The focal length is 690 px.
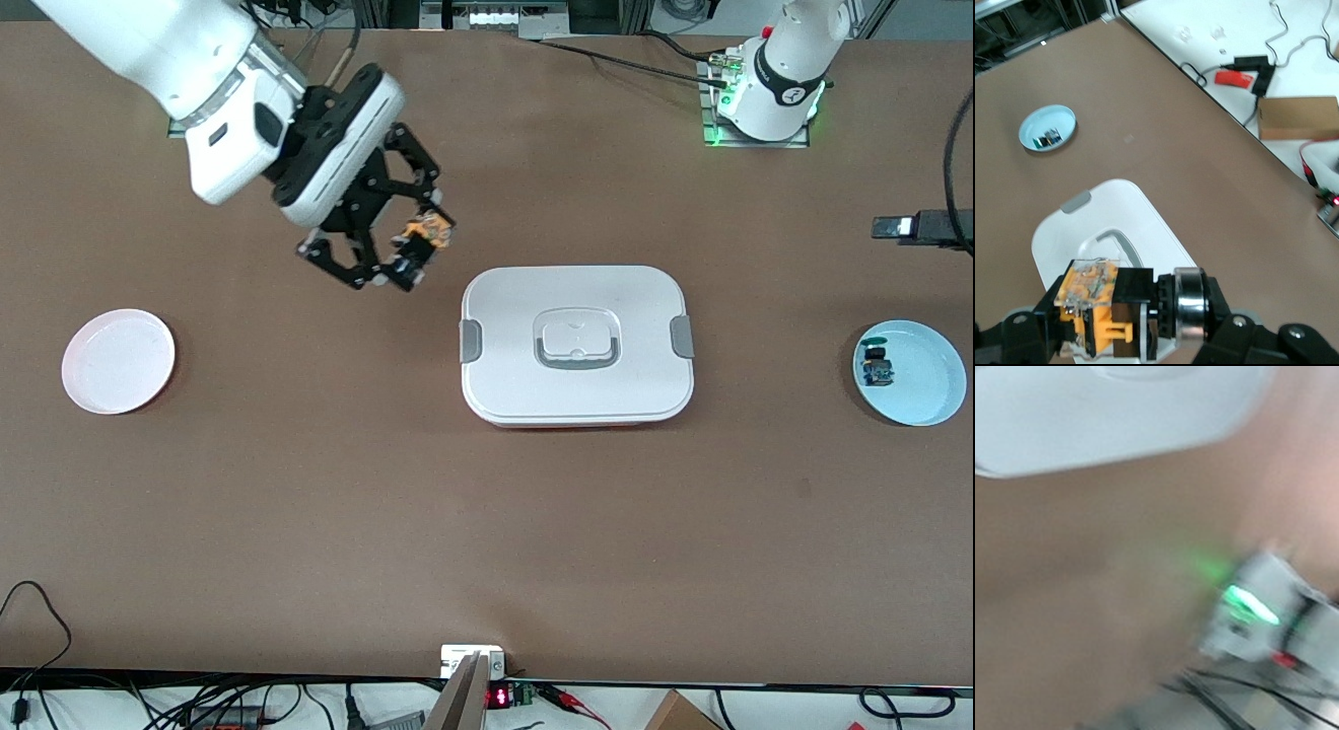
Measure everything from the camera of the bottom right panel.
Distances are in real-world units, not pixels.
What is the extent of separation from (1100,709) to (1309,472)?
53.3 centimetres

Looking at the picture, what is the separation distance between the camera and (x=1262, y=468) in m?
1.065

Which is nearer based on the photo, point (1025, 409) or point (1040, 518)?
point (1025, 409)

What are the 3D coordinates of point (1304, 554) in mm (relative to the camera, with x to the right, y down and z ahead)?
(298, 12, 1400)

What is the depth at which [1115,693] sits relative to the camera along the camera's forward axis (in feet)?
3.713

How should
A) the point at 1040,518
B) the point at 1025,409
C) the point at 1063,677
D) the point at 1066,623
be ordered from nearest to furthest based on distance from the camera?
the point at 1025,409 → the point at 1040,518 → the point at 1066,623 → the point at 1063,677

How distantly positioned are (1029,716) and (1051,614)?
191 millimetres

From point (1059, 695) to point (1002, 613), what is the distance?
253mm

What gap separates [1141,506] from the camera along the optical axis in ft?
2.886

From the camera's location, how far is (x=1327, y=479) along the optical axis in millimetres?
1274

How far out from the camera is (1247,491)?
106.8cm

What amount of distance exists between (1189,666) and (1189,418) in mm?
808

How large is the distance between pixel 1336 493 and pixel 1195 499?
1.585 ft

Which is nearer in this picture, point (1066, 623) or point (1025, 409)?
point (1025, 409)

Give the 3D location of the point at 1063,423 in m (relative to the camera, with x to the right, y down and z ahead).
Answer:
(-0.063, -0.084, 0.466)

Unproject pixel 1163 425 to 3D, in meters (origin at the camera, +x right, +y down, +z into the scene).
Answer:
(0.005, -0.097, 0.547)

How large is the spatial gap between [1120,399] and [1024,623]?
425 mm

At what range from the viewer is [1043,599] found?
2.764ft

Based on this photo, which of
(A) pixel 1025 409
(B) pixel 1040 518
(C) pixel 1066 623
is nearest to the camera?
(A) pixel 1025 409

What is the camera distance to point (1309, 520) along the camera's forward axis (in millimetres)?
1323

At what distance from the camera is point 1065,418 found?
0.464 m

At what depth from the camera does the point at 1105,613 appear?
0.966 m

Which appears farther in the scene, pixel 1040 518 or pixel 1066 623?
pixel 1066 623
